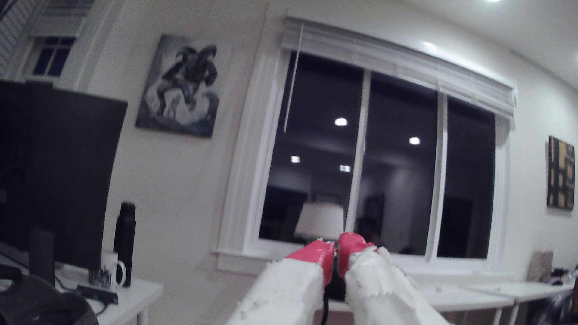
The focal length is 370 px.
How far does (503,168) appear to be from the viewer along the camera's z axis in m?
2.04

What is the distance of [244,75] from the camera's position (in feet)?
6.15

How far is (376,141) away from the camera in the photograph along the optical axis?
79.21 inches

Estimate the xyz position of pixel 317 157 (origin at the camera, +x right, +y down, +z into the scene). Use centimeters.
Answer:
(7.2, -6.4, 193.5)

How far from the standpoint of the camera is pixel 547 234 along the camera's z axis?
2034 mm

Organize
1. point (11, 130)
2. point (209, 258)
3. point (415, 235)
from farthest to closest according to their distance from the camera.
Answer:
1. point (415, 235)
2. point (209, 258)
3. point (11, 130)

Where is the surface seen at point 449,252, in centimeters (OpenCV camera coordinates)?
(85.6, 48.7, 198.5)

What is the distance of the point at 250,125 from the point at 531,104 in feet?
6.43

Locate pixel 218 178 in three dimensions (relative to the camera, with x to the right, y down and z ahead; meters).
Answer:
(-0.414, 0.041, 1.780)

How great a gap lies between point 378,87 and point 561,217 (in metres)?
1.70

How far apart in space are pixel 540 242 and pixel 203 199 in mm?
2176

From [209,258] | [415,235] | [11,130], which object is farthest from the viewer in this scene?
[415,235]

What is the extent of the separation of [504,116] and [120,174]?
2.32m

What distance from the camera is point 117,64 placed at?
1757mm

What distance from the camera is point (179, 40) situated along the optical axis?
6.067ft

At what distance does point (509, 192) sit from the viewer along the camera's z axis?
6.640 ft

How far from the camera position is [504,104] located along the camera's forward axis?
2.07 m

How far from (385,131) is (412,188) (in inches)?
13.83

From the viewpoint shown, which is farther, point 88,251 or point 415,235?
point 415,235

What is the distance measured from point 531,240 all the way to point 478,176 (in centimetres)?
62.6

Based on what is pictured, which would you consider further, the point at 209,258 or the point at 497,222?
the point at 497,222

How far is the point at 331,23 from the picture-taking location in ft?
6.55

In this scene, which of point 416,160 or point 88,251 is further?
point 416,160
